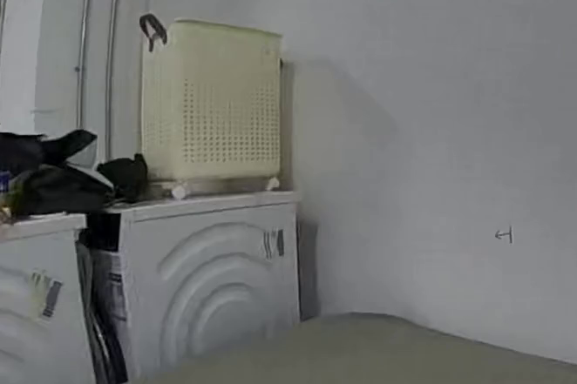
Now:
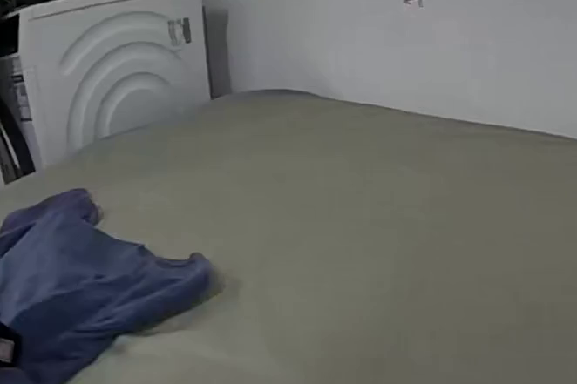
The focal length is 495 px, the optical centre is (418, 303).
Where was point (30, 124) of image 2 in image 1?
[125, 324]
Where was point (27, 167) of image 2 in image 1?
[119, 370]
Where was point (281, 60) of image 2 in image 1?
[371, 282]
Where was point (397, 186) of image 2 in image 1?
out of view
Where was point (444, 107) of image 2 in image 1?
[530, 343]
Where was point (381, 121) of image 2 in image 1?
[474, 364]
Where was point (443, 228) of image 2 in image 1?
out of view
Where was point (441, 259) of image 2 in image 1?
out of view
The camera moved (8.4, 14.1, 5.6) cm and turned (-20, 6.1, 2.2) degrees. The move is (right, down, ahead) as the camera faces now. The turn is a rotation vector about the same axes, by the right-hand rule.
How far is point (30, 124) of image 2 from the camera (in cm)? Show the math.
In image 1: (125, 324)
Lens distortion: too large to triangulate
Depth by eye: about 82.4 cm
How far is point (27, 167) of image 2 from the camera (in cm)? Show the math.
In image 1: (119, 370)
Lens distortion: too large to triangulate
Depth by eye: about 87.8 cm
